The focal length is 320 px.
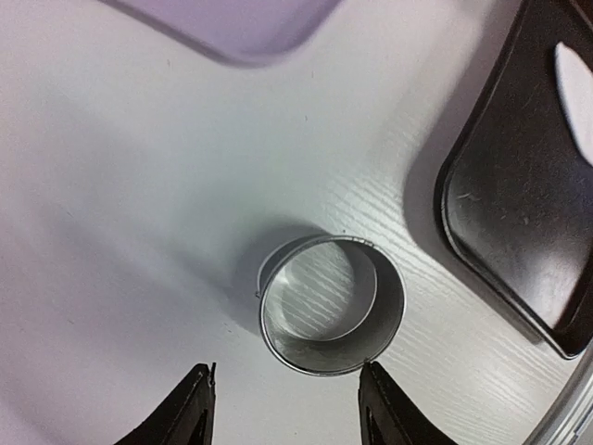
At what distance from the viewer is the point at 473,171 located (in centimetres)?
17.8

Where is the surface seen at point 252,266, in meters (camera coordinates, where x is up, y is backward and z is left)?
(-0.027, -0.170, 0.019)

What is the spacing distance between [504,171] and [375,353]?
14.9 cm

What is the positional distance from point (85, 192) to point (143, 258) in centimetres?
5.3

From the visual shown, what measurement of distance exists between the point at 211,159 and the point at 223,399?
0.478 ft

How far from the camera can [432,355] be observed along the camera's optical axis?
0.186 meters

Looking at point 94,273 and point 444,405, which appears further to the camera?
point 444,405

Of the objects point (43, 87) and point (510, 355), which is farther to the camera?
point (510, 355)

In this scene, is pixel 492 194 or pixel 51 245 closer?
pixel 51 245

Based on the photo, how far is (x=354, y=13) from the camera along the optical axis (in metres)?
0.165

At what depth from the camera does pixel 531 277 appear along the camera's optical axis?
0.190 meters

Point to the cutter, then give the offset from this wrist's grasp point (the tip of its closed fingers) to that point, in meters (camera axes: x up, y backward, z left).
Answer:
[324, 354], offset (-0.023, -0.070, -0.021)

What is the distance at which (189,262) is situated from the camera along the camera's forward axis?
0.546ft

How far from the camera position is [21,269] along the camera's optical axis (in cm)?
15.6

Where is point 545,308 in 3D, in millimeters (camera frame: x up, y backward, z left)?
(-76, -195, -215)

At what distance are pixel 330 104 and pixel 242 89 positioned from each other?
0.049m

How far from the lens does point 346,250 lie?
0.174 meters

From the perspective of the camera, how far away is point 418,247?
0.178m
